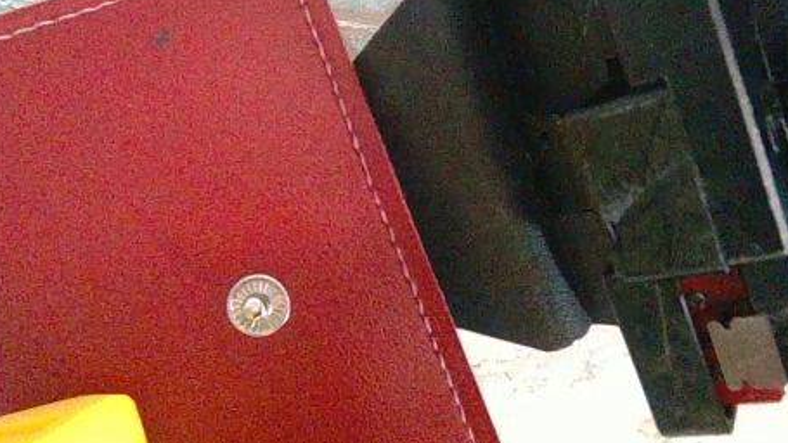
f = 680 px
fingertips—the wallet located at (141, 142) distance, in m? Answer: 0.065 m.
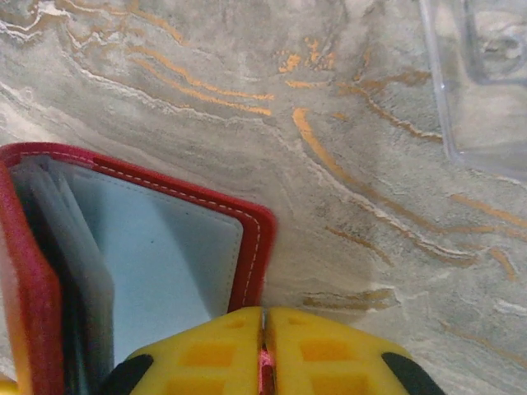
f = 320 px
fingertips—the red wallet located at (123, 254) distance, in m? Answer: 0.048 m.
